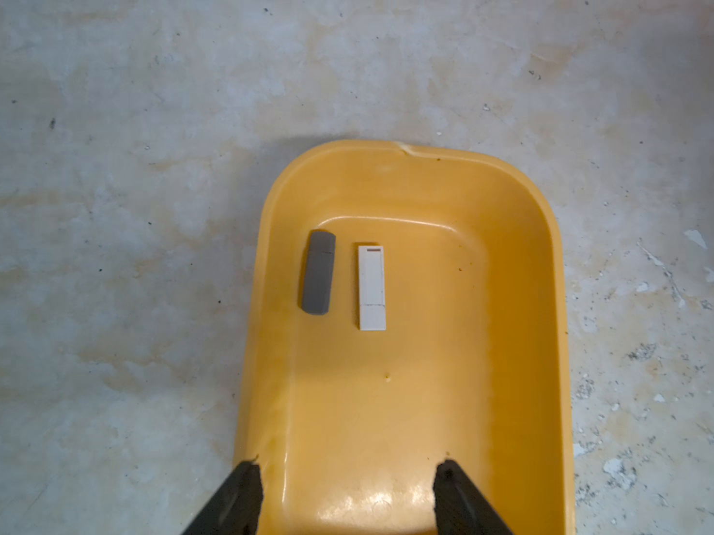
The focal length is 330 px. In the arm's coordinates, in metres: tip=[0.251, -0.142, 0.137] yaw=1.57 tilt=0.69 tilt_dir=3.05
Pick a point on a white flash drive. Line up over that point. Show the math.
White flash drive: pixel (372, 305)
Where the gripper would land: (341, 415)
Gap right in the image ≈ 0.021 m
Gap up in the image ≈ 0.068 m
Image right, in the arm's axes = (cos(yaw), sin(yaw)) = (cos(1.57), sin(1.57)) = (0.001, 1.000)
Image up, in the arm's axes = (-sin(yaw), cos(yaw)) = (-1.000, 0.001)
Move = gap right × image right + gap up × image up = 0.021 × (0.001, 1.000) + 0.068 × (-1.000, 0.001) = (-0.068, 0.021) m
Target = tip + move = (0.251, -0.142) + (-0.068, 0.021) = (0.183, -0.121) m
Length of the move = √((-0.068)² + 0.021²) = 0.071 m
Lined up already (within 0.02 m)? 0.071 ≥ 0.02, so no
